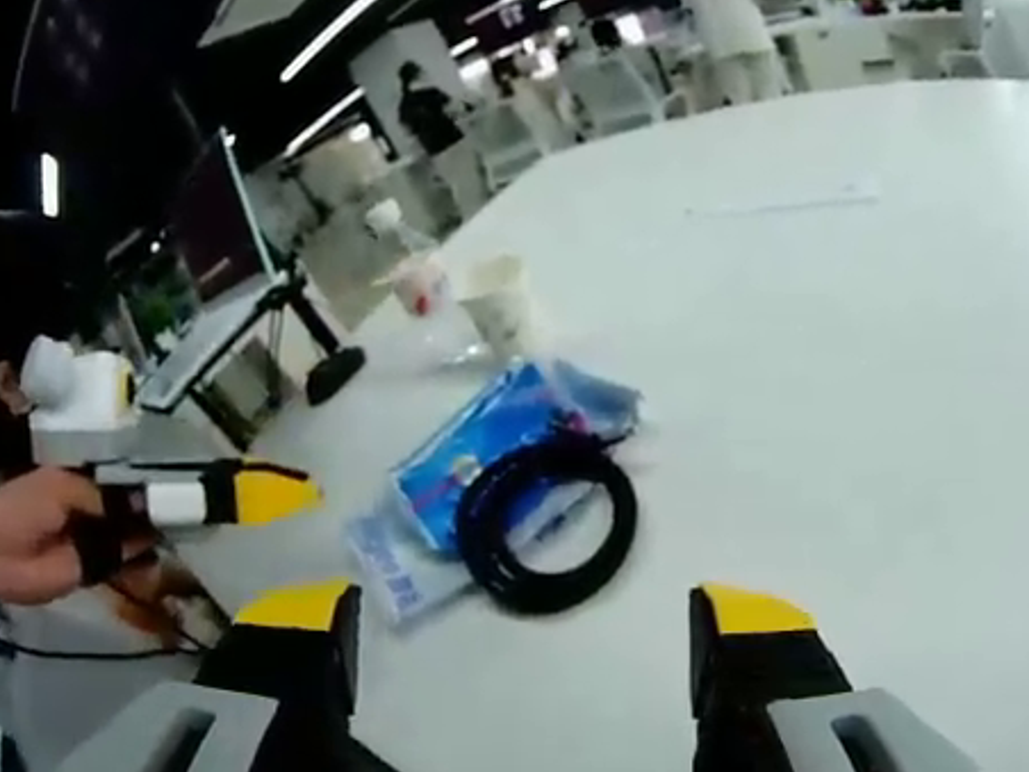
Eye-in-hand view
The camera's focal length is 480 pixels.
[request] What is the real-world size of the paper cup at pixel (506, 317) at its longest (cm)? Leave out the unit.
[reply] 9.3
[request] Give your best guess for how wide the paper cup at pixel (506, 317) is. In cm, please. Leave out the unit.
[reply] 5.0
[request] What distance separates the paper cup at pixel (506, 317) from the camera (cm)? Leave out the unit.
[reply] 40.5
